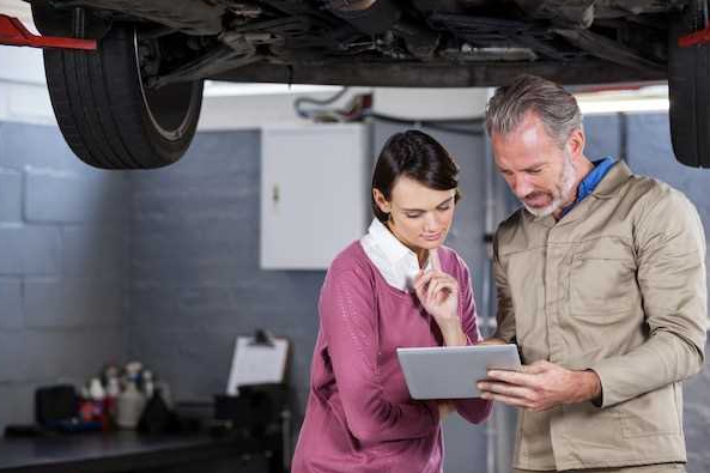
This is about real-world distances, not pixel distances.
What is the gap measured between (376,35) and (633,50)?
26.9 inches

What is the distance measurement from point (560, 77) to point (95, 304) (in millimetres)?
3414

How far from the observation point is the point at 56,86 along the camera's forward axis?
10.4 feet

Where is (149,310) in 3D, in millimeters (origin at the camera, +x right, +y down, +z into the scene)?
(-1081, 390, 6576)

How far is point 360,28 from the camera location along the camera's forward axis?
2.90 m

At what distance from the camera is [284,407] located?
610 cm

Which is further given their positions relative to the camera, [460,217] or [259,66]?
[460,217]

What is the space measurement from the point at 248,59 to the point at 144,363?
350 centimetres

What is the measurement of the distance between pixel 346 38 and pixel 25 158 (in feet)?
10.0

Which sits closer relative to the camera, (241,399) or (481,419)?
(481,419)

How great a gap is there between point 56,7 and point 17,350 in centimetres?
317

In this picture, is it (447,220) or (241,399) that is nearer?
(447,220)

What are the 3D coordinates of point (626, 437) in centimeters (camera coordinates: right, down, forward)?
(53, 39, 245)

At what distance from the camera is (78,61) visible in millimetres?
3129

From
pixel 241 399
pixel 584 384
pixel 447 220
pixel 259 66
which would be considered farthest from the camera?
pixel 241 399

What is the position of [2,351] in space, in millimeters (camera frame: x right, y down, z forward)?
(-1611, 526, 5739)

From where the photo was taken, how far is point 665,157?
5.42 m

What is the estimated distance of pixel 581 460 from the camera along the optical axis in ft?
8.13

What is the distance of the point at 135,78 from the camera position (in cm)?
316

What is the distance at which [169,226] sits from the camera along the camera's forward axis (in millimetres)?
6565

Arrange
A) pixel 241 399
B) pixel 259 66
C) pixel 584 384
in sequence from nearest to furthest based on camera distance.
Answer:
1. pixel 584 384
2. pixel 259 66
3. pixel 241 399

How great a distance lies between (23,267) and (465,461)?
2.24 meters

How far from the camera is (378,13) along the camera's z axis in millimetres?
2833
